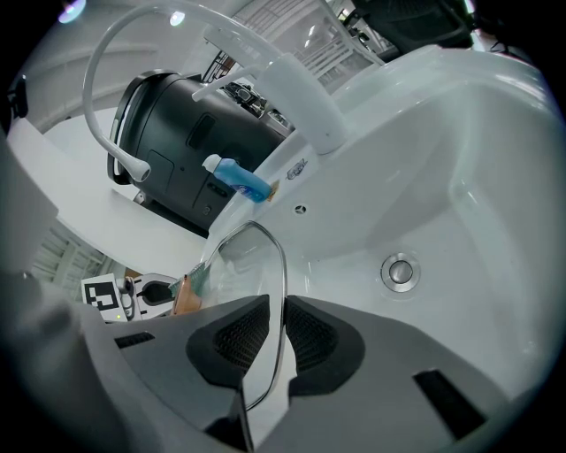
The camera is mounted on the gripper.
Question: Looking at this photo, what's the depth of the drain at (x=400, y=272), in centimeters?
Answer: 15.5 cm.

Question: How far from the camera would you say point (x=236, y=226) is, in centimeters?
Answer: 28.7 cm.

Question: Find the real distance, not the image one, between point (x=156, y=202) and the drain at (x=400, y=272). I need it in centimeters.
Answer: 83.5 cm.

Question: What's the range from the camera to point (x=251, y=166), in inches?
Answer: 18.0 in.

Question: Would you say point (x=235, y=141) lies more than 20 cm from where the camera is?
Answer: Yes.

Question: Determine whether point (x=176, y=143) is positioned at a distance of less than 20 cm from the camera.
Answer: No.

